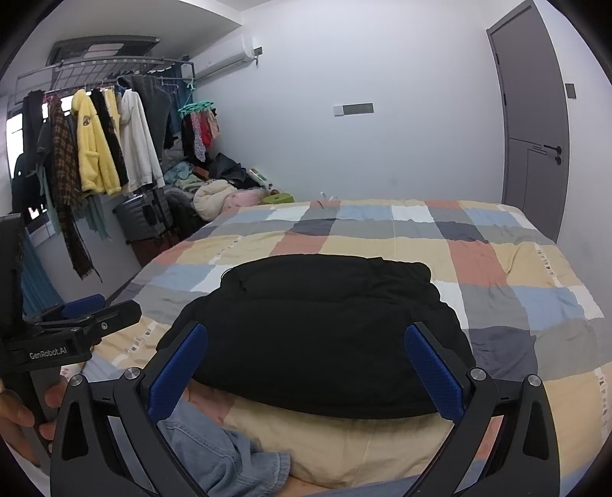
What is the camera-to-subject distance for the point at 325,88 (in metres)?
1.667

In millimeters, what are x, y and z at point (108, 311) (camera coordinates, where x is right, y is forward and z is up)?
(-139, 120, -39)

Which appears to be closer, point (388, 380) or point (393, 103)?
point (388, 380)

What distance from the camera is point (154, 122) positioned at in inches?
48.40

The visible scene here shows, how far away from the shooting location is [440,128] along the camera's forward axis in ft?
5.030

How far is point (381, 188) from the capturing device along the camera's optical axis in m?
2.005

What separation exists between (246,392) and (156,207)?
1.969m

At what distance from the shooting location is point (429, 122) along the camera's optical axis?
154.1 centimetres

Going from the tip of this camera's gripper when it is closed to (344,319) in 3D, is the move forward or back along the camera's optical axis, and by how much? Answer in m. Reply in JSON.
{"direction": "forward", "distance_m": 0.205}

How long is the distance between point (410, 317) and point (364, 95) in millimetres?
1962

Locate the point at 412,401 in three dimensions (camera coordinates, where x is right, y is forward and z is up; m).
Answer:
(0.162, 0.276, -0.217)

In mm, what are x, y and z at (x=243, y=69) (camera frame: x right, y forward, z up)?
(-609, 1721, 1847)

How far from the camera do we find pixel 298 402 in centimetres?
31.2

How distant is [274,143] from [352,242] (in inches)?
66.40

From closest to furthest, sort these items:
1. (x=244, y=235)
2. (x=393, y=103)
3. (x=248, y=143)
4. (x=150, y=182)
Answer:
(x=244, y=235) < (x=150, y=182) < (x=393, y=103) < (x=248, y=143)

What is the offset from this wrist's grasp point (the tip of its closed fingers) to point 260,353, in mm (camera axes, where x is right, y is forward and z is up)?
(-69, 202, -111)

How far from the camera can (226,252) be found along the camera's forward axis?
3.037 feet

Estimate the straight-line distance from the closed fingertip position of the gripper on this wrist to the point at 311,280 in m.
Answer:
0.304

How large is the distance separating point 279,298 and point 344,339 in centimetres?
13.5

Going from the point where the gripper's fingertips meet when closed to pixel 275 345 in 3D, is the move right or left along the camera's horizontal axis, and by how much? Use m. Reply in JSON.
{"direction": "left", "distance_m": 0.045}

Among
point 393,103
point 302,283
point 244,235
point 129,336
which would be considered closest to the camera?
point 302,283

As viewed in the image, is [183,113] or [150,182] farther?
[183,113]

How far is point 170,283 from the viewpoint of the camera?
2.598 ft

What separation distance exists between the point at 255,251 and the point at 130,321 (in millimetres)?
760

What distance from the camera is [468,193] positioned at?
1.717 metres

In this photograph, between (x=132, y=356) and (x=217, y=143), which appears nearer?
(x=132, y=356)

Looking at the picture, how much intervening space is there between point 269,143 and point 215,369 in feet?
7.120
